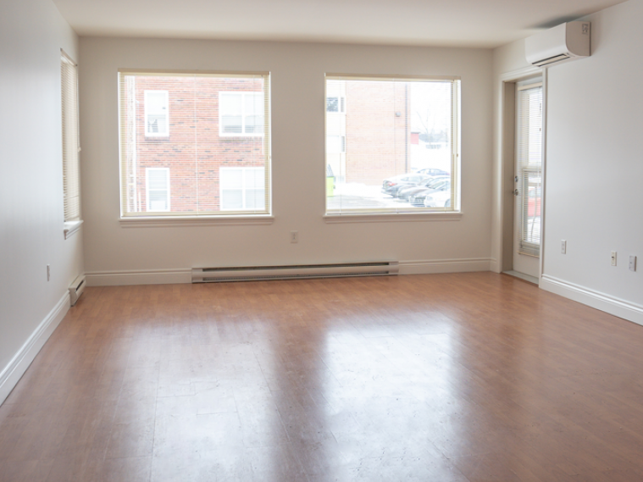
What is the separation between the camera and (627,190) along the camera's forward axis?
4812 mm

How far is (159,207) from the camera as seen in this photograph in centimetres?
665

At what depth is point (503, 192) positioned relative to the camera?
274 inches

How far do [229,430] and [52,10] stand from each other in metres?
3.66

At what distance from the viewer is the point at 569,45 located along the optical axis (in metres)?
5.22

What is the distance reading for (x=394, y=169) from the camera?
704cm

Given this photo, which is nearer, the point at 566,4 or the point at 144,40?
the point at 566,4

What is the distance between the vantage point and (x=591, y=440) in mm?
2685

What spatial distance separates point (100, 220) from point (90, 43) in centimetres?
168

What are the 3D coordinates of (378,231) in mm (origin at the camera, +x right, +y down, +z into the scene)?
(607, -100, 7008)

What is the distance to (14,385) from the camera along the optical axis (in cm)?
353

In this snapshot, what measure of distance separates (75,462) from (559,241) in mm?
4538

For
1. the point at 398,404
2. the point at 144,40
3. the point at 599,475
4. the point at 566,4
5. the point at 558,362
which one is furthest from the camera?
the point at 144,40

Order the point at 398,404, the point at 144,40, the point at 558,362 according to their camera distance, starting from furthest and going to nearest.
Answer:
the point at 144,40 → the point at 558,362 → the point at 398,404

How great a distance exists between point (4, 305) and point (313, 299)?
2.78 meters

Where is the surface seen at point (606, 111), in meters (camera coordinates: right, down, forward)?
(2.23, -1.01, 5.04)

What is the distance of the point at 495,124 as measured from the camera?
7.03m

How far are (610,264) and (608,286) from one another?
18 cm

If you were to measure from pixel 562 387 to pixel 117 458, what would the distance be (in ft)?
7.10

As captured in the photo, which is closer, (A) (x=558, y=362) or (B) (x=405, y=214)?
(A) (x=558, y=362)

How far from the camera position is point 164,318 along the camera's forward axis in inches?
201

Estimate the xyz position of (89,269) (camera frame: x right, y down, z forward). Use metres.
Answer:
(-2.25, 0.28, 6.55)

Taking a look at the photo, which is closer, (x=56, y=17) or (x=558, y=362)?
(x=558, y=362)
